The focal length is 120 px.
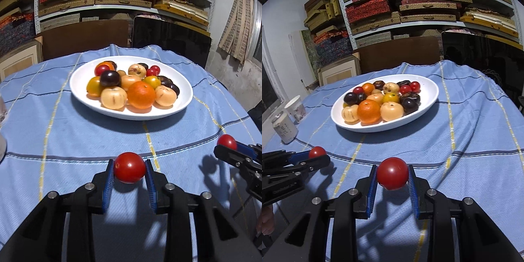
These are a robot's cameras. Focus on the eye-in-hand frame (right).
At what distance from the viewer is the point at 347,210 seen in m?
0.058

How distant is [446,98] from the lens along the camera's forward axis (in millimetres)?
275

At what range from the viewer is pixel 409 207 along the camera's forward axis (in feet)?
0.370

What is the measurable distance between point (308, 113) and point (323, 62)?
4.709ft

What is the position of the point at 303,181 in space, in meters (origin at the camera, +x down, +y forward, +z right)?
(0.049, 0.092, -0.090)

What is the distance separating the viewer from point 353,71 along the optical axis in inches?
47.48

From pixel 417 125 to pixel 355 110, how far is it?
0.414 ft

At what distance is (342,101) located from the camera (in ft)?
1.035

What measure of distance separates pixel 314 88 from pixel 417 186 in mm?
1765

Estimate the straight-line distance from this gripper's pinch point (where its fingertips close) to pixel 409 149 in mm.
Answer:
69

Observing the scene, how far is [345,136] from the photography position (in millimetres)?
243

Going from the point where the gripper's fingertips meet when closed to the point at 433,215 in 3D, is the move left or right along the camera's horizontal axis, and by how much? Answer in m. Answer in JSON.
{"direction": "right", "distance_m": 0.022}

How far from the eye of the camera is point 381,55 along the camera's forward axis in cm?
110.6

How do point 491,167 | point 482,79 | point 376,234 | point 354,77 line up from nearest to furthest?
1. point 376,234
2. point 491,167
3. point 482,79
4. point 354,77

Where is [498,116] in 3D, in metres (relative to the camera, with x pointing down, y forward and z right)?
(-0.035, 0.186, 0.217)

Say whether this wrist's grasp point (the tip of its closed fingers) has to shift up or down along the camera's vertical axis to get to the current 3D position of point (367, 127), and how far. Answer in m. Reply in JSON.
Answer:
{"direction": "up", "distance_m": 0.049}

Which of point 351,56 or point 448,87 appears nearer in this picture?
point 448,87

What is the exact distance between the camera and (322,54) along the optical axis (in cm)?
124.3

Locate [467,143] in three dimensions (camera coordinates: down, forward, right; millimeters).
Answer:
(17, 155, 106)

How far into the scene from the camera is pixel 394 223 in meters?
0.105

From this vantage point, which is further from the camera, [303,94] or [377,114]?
[303,94]

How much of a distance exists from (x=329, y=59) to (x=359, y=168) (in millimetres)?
1699

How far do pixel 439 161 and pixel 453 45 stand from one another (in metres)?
2.942

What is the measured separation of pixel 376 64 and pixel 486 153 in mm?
1304

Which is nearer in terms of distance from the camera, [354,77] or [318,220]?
[318,220]

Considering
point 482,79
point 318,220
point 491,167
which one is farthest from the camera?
point 482,79

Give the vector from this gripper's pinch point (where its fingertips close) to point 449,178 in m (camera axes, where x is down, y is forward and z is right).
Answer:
(0.017, 0.012, 0.072)
